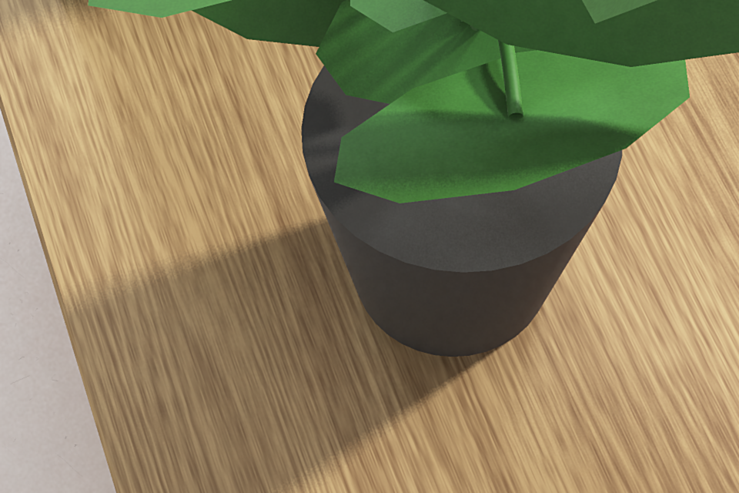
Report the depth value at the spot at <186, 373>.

675 millimetres

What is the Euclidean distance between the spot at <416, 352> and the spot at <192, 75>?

173 millimetres

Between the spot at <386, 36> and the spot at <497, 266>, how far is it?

97 millimetres

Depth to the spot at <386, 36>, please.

530 millimetres

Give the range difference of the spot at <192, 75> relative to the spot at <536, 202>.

159 millimetres

